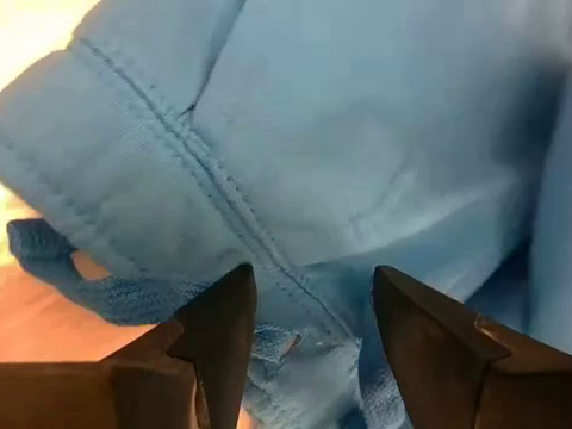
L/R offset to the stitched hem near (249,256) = 17 mm to the left
